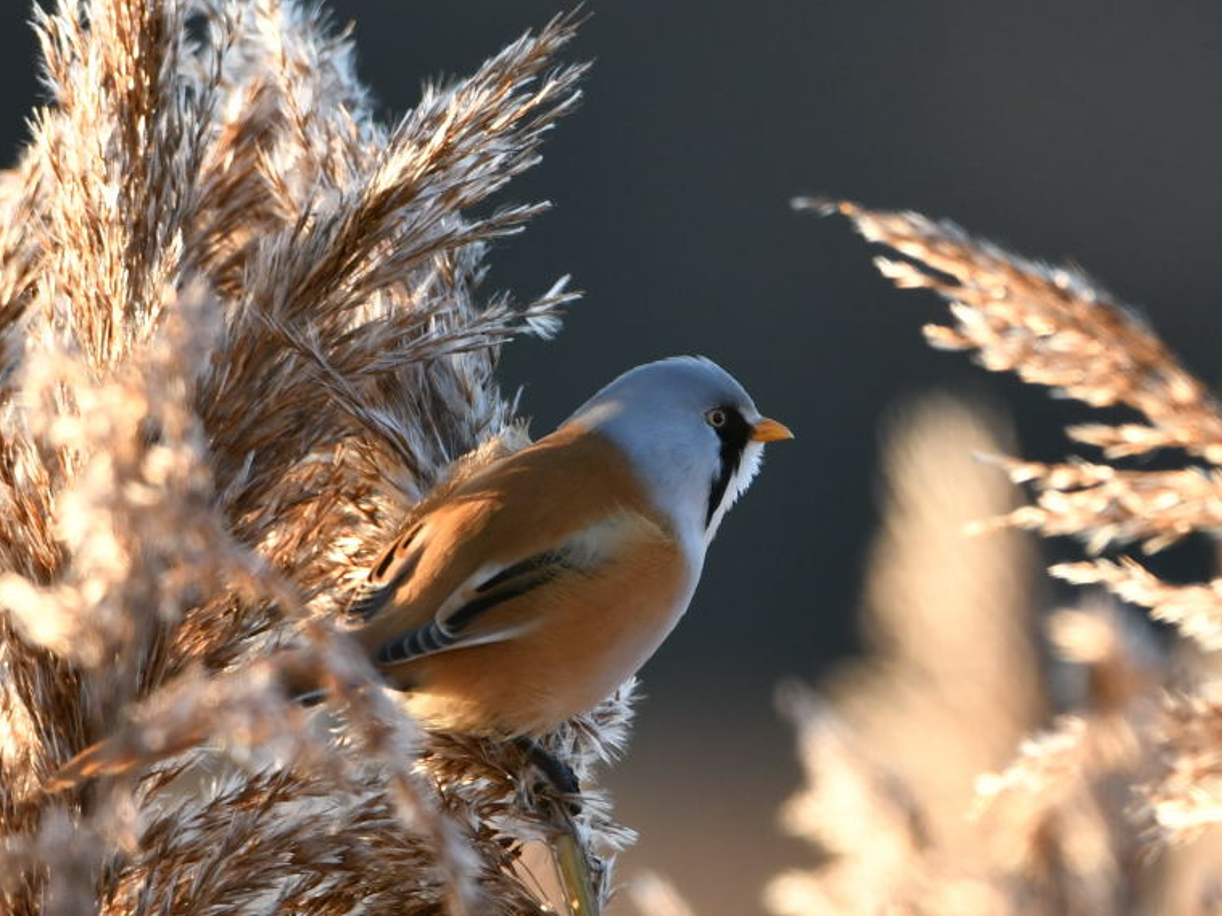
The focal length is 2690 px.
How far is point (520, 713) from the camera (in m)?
0.448
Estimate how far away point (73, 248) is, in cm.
39.0
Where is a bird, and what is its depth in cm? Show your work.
Location: (541, 562)
Edges: (45, 788), (773, 420)
Size in pixels = sqrt((773 - 45)**2 + (788 - 420)**2) = 816 px
Real size ~ 14.5 cm
Depth = focal length * real size / size in pixels = 2690 * 14.5 / 816 = 47.8 cm
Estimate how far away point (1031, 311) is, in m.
0.331
